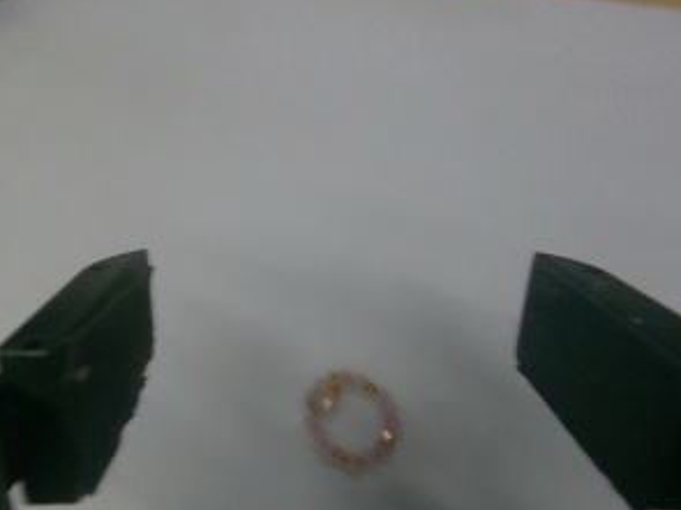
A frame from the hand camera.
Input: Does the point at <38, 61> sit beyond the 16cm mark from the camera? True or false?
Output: true
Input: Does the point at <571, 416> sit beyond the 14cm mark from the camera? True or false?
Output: false
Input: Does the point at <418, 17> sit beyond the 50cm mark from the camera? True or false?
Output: false
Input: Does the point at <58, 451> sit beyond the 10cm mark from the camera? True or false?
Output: false
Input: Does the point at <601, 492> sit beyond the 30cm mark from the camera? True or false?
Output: false
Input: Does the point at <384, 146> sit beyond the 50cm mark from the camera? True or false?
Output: false
